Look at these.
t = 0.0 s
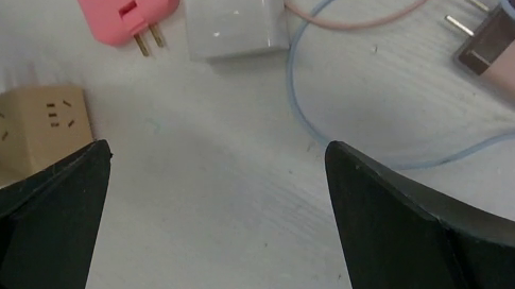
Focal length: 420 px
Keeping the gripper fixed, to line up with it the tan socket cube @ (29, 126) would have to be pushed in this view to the right.
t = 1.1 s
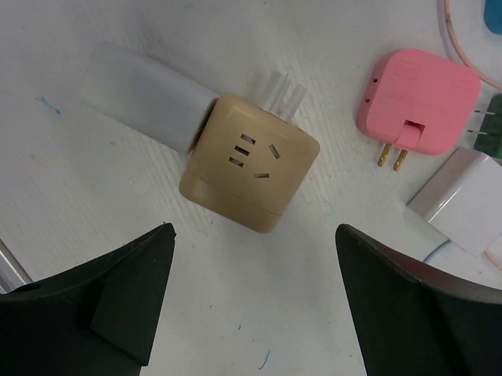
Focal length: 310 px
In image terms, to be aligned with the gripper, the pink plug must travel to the left.
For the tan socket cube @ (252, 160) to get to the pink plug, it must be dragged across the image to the right.
